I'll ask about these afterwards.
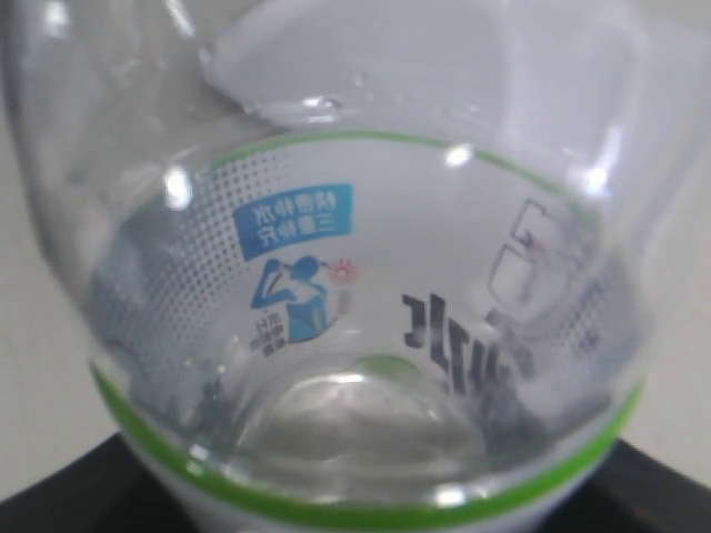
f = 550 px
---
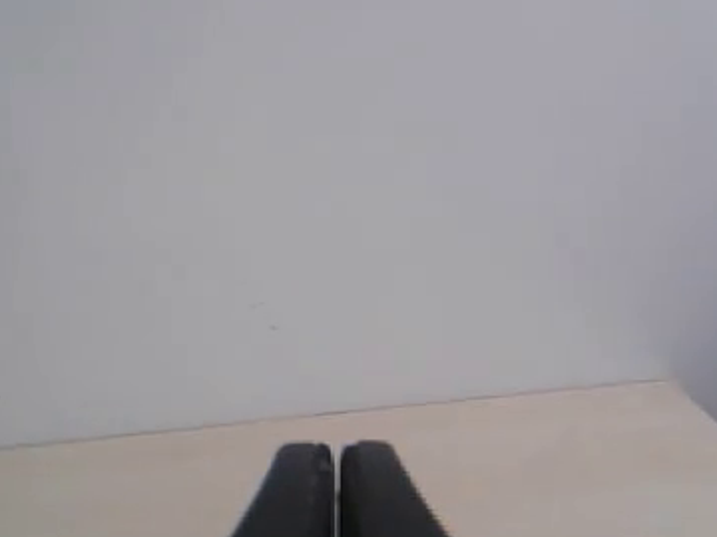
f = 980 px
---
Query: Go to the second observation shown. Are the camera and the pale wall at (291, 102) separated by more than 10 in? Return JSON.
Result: {"value": true}
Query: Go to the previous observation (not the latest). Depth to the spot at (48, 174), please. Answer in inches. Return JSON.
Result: {"value_in": 10.9}
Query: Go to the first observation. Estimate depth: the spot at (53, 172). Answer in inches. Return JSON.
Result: {"value_in": 10.9}
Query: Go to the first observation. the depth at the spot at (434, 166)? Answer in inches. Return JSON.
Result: {"value_in": 10.6}
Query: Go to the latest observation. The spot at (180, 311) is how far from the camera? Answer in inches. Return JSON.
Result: {"value_in": 26.4}
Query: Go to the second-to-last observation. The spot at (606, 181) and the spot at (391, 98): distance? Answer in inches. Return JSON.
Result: {"value_in": 4.6}
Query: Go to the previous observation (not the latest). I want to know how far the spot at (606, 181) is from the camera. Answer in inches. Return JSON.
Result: {"value_in": 10.6}
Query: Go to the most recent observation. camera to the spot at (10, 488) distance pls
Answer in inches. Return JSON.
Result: {"value_in": 25.6}
